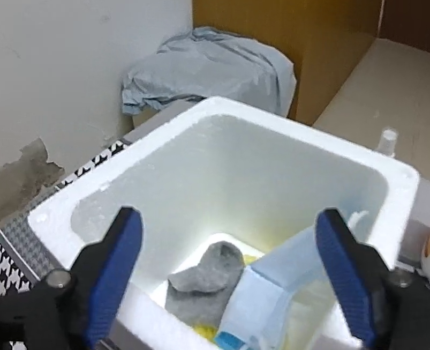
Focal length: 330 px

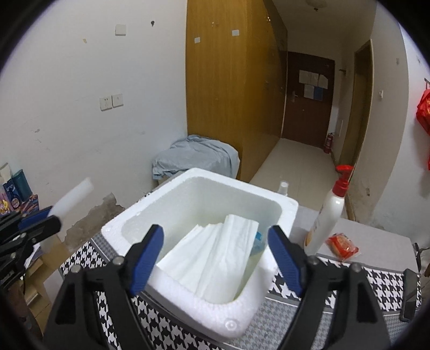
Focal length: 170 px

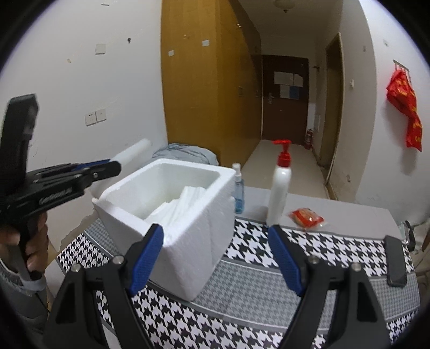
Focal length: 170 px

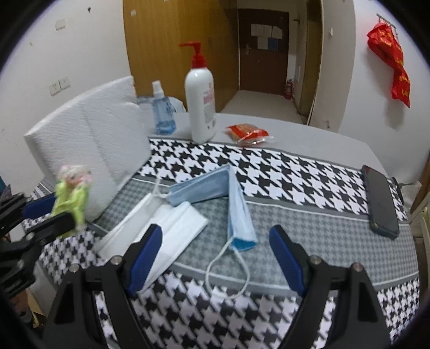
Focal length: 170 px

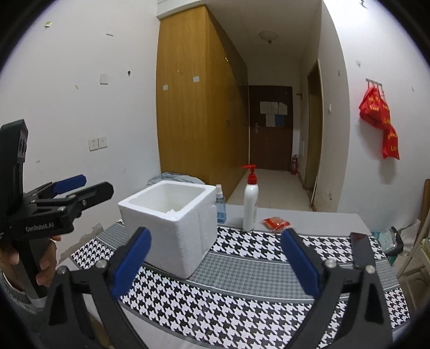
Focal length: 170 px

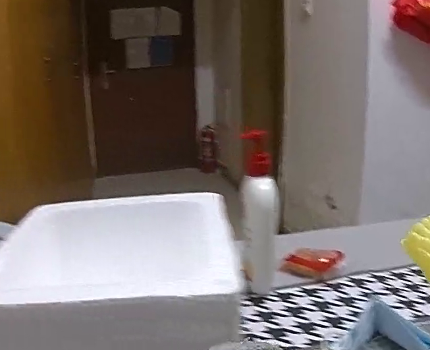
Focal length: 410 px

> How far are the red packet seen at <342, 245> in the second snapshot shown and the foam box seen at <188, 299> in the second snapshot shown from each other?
approximately 35.6 centimeters
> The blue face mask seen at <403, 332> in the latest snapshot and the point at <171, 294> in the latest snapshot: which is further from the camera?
the blue face mask seen at <403, 332> in the latest snapshot
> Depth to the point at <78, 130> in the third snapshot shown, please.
approximately 74.5 centimeters
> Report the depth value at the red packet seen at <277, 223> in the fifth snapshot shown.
approximately 47.3 centimeters
